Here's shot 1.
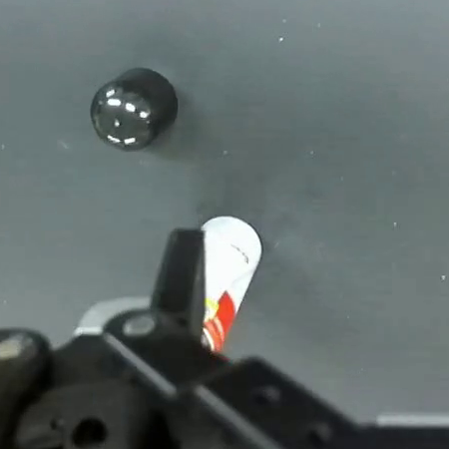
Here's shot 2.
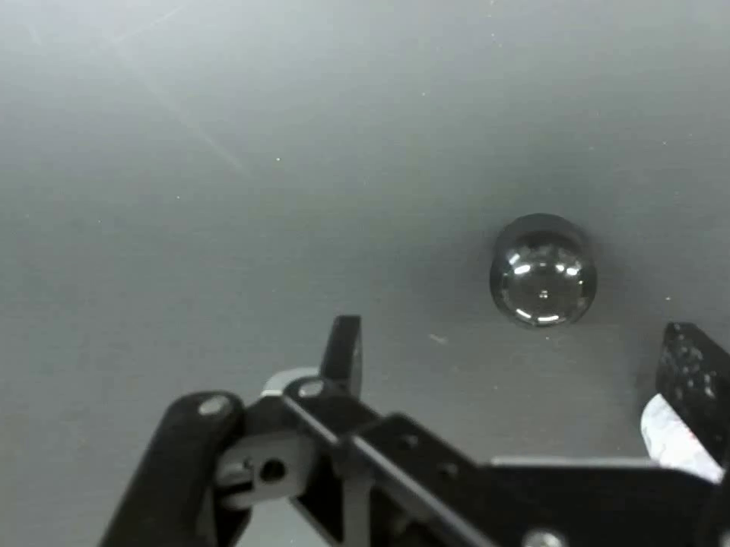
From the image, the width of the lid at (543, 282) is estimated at 5 cm.
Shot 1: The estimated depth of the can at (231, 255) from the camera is 52 cm.
